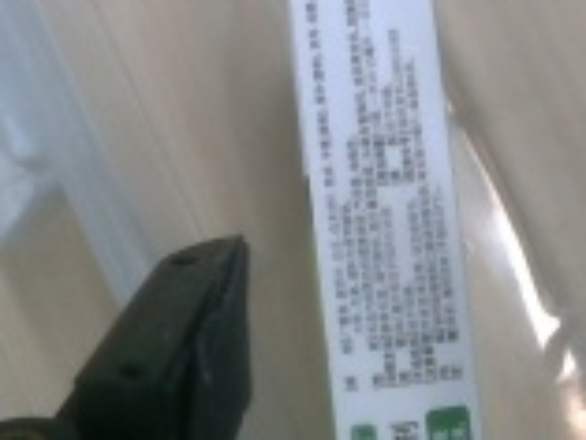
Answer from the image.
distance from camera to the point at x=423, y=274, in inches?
about 5.8 in
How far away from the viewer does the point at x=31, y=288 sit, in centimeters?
about 24.8 cm
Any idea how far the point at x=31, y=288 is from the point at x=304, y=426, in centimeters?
about 9.1 cm
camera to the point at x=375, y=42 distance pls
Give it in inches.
about 5.9 in
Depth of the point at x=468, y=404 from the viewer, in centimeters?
about 14.6 cm
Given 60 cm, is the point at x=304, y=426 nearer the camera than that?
yes
